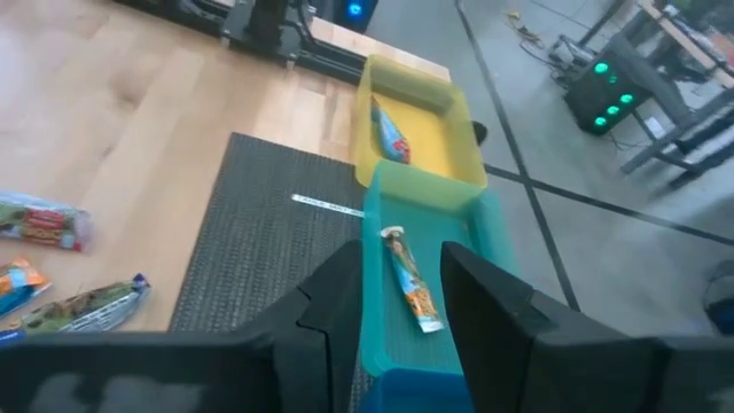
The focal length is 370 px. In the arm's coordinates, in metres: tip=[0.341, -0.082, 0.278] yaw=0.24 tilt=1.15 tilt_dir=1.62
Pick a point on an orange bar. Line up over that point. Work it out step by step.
Orange bar: pixel (408, 281)
Going straight down, the gripper lands: below the image
Offset right in the image ≈ 0.146 m
Offset up in the image ≈ 0.173 m
Image right, in the arm's axes = (cos(yaw), sin(yaw)) = (cos(0.24), sin(0.24)) = (0.971, 0.238)
Image up, in the arm's axes = (-sin(yaw), cos(yaw)) = (-0.238, 0.971)
Move = offset right · image right + offset up · image up = 0.146 · (0.971, 0.238) + 0.173 · (-0.238, 0.971) = (0.101, 0.203) m
Target = tip + move = (0.341, -0.082) + (0.101, 0.203) = (0.442, 0.121) m
Distance to move = √(0.101² + 0.203²) = 0.227 m
Lined up to begin with (within 0.02 m)? 0.227 ≥ 0.02, so no
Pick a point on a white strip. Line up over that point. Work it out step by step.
White strip: pixel (327, 205)
Going straight down, the gripper lands: below the image
Offset right in the image ≈ 0.043 m
Offset up in the image ≈ 0.272 m
Image right, in the arm's axes = (cos(yaw), sin(yaw)) = (cos(0.24), sin(0.24)) = (0.971, 0.238)
Image up, in the arm's axes = (-sin(yaw), cos(yaw)) = (-0.238, 0.971)
Move = offset right · image right + offset up · image up = 0.043 · (0.971, 0.238) + 0.272 · (-0.238, 0.971) = (-0.023, 0.274) m
Target = tip + move = (0.341, -0.082) + (-0.023, 0.274) = (0.318, 0.192) m
Distance to move = √((-0.023)² + 0.274²) = 0.275 m
Lined up to begin with (within 0.02 m)? 0.275 ≥ 0.02, so no
